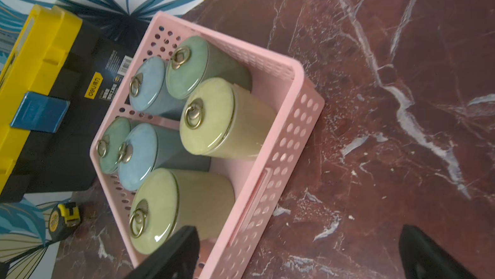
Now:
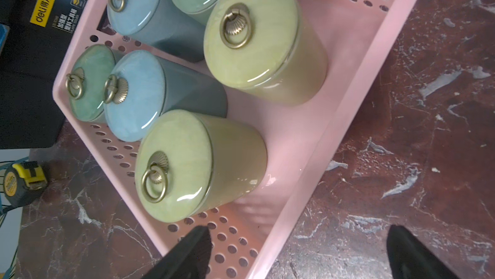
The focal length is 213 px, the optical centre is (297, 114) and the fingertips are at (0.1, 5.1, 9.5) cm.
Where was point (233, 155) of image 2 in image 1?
[198, 202]
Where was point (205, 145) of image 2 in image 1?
[173, 196]
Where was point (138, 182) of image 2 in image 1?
[128, 222]
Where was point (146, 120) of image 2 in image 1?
[142, 174]
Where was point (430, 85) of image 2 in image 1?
[348, 146]
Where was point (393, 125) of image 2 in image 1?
[322, 178]
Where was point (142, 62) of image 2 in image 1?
[144, 132]
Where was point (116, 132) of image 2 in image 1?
[123, 183]
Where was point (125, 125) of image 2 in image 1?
[130, 178]
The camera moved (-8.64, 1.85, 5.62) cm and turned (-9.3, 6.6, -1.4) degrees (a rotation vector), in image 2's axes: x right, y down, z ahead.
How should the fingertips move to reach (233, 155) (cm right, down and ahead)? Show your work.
Same point in image 1: (198, 202)
Lens distortion: small
Without the rotation = (198, 202) rotated by (9.3, -6.6, 1.4) degrees = (171, 165)
Disparity in x = 171 − 233 = -62 px
Pixels from centre = 171 − 297 = -126 px
Depth = (focal length × move right − pixels from centre × move ahead) / disparity = (213 × (-8.64) − (-126) × 5.62) / (-62) = (-1840.32 − (-708.12)) / (-62) = -1132.2 / (-62) = 18.3 cm
Right of the camera ≈ -5.4 cm
Down from the camera ≈ 3.2 cm
Offset = (right, down, depth) − fingertips = (-5.4, 3.2, 18.3) − (0.1, 5.1, 9.5) = (-5.5, -1.9, 8.8) cm
Would closing now pinch that exact spot? no
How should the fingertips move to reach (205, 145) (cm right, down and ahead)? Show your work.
Same point in image 1: (173, 196)
Lens distortion: small
Without the rotation = (173, 196) rotated by (9.3, -6.6, 1.4) degrees = (143, 160)
Disparity in x = 143 − 205 = -62 px
Pixels from centre = 143 − 297 = -154 px
Depth = (focal length × move right − pixels from centre × move ahead) / disparity = (213 × (-8.64) − (-154) × 5.62) / (-62) = (-1840.32 − (-865.48)) / (-62) = -974.84 / (-62) = 15.7 cm
Right of the camera ≈ -6.8 cm
Down from the camera ≈ 2.1 cm
Offset = (right, down, depth) − fingertips = (-6.8, 2.1, 15.7) − (0.1, 5.1, 9.5) = (-6.9, -3.0, 6.2) cm
Would closing now pinch that exact spot? no
